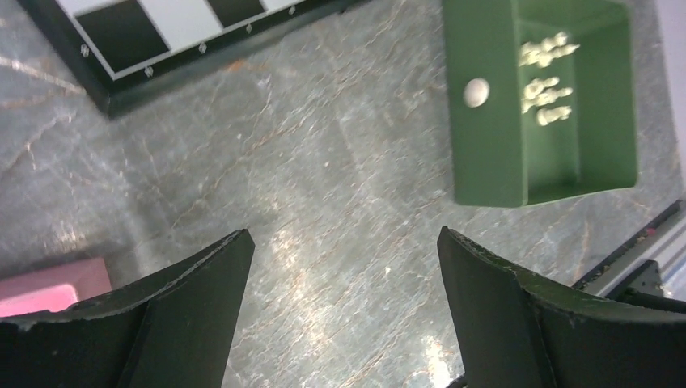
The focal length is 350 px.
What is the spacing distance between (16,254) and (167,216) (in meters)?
0.07

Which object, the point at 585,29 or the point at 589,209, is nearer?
the point at 585,29

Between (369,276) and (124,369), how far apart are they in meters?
0.21

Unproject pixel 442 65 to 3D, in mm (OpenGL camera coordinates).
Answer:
(83, 113, -305)

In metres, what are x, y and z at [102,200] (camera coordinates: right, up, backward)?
(-0.133, -0.003, -0.187)

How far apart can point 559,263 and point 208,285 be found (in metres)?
0.40

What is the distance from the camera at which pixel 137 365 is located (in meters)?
0.07

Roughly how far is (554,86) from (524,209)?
0.14m

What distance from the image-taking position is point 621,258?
0.45 meters

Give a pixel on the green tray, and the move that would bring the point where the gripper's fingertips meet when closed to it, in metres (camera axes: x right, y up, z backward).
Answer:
(485, 162), offset (0.113, 0.045, -0.133)

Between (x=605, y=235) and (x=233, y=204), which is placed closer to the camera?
(x=233, y=204)

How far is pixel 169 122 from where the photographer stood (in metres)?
0.20

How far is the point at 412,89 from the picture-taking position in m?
0.29

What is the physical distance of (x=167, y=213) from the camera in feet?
0.66

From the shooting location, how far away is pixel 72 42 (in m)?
0.17

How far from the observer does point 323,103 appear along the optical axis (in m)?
0.25

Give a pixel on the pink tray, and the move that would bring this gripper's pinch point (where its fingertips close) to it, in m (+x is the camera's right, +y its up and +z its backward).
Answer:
(49,287), offset (-0.105, -0.015, 0.026)

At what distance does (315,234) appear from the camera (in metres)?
0.25

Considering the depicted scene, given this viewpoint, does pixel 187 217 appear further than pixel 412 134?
No
